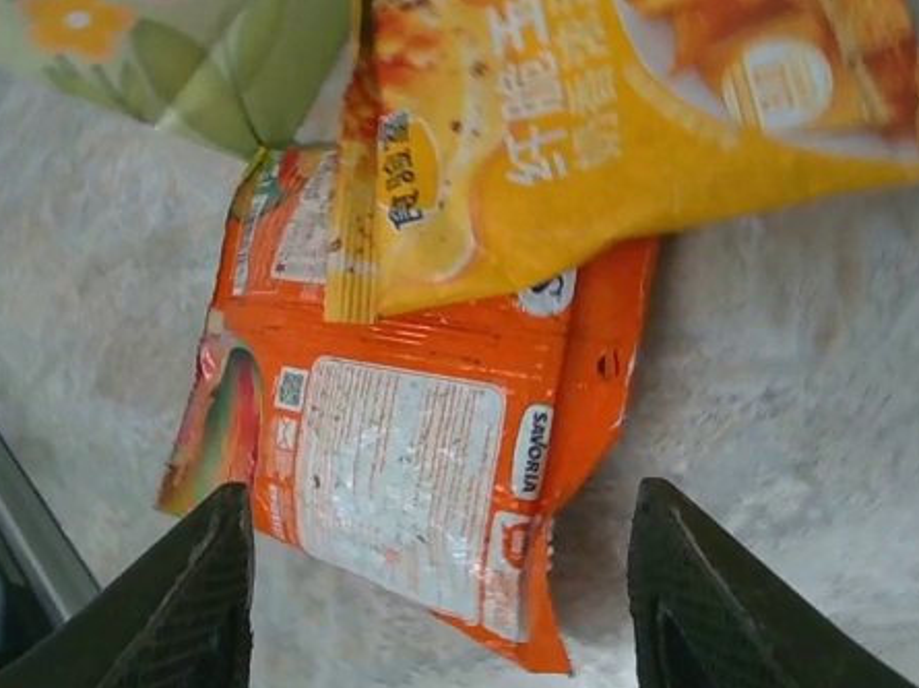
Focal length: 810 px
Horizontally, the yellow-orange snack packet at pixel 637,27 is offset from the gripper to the right.
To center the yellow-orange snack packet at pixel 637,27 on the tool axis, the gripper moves 4.5 centimeters to the right and 3.3 centimeters up.
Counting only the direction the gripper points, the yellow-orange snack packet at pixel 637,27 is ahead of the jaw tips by 11.8 centimeters.
